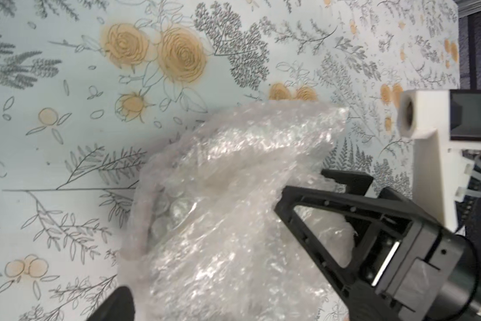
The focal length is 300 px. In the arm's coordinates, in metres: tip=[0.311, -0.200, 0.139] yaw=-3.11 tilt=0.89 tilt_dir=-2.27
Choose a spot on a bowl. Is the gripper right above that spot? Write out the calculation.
Bowl: at (165, 215)
Going straight down, the gripper lands at: (166, 262)
Error right in the picture ≈ 0.000 m
Error up in the picture ≈ 0.019 m
Picture right, in the arm's axes = (cos(yaw), sin(yaw)) = (cos(-3.11), sin(-3.11)) = (-1.000, -0.032)
Picture up, in the arm's axes = (-sin(yaw), cos(yaw)) = (0.032, -1.000)
Move = error right · picture right + error up · picture up = 0.000 · (-1.000, -0.032) + 0.019 · (0.032, -1.000) = (0.001, -0.019) m
Target = tip + move = (0.311, -0.200) + (0.001, -0.019) = (0.312, -0.219) m
Length of the move = √(0.001² + (-0.019)²) = 0.019 m
Lined up (within 0.02 m)? 0.019 < 0.02, so yes
